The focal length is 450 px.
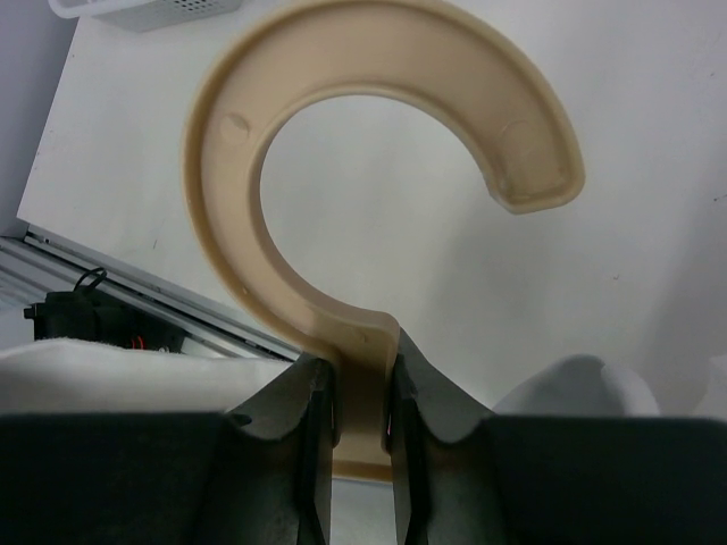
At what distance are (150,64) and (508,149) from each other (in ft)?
2.403

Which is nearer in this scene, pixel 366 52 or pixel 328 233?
pixel 366 52

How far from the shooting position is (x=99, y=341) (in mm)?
562

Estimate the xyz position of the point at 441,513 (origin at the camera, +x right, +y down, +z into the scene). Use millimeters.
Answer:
(9, 28, 51)

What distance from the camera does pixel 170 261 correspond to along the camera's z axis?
625mm

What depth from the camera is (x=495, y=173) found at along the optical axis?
9.2cm

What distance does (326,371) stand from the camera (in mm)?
101

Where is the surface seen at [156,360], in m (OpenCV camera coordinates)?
(-0.082, 0.032, 0.172)

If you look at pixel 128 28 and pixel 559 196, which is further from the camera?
pixel 128 28

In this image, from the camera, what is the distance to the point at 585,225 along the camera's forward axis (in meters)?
0.478

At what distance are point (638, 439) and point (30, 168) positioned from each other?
936 mm

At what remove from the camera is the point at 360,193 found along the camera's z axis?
55.2cm

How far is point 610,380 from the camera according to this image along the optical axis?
0.458 metres

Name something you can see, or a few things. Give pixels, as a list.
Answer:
- hanger [227, 170]

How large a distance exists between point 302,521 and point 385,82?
7.8 cm

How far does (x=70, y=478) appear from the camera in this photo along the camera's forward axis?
0.102 ft

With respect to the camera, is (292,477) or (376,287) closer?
(292,477)

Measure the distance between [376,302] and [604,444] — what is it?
0.506m
